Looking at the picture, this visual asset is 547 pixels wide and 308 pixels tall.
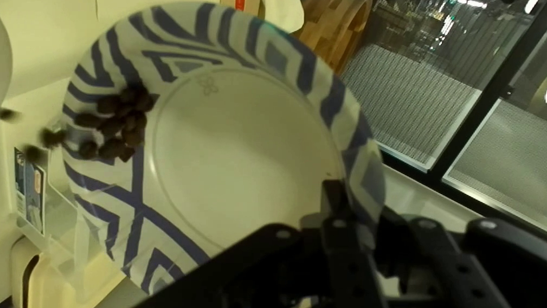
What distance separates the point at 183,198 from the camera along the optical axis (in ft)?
0.677

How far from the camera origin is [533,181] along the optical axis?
3.678 ft

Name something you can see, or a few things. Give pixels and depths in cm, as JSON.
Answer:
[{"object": "bowl", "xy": [246, 152], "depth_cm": 18.8}]

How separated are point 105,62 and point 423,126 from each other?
1123 mm

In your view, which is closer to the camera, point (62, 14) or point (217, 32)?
point (217, 32)

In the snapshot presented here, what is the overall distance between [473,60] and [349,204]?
103.7 centimetres

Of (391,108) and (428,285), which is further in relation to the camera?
(391,108)

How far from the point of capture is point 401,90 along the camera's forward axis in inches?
45.02

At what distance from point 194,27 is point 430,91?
108.6cm

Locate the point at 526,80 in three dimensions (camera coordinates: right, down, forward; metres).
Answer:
(0.637, -0.185, 1.011)

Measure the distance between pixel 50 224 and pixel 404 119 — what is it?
39.96 inches

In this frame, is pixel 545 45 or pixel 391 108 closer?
pixel 545 45

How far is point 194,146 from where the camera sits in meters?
0.195

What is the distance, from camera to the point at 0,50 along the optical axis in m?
0.183

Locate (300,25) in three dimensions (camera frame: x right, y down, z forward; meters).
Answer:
(0.042, -0.202, 0.633)

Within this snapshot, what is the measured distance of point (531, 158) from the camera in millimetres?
1098

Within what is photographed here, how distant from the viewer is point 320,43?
809mm

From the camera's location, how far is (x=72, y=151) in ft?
0.584
